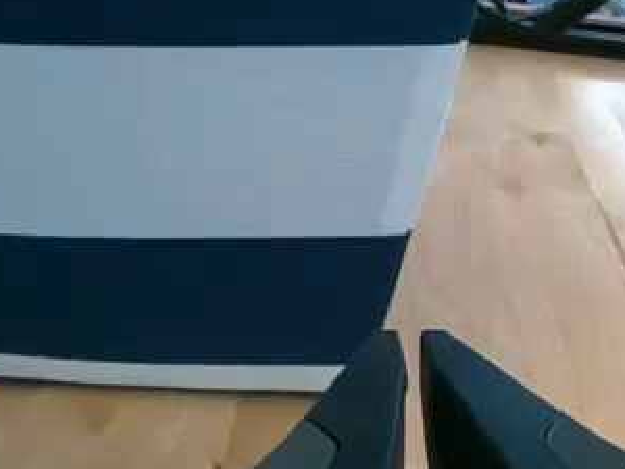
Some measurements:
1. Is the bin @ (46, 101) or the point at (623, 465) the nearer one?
The point at (623, 465).
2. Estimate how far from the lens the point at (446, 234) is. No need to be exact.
38 centimetres.
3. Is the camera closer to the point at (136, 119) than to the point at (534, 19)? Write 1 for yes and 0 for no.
1
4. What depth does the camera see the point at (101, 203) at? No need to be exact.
18 centimetres.
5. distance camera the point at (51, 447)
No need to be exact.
25 centimetres.
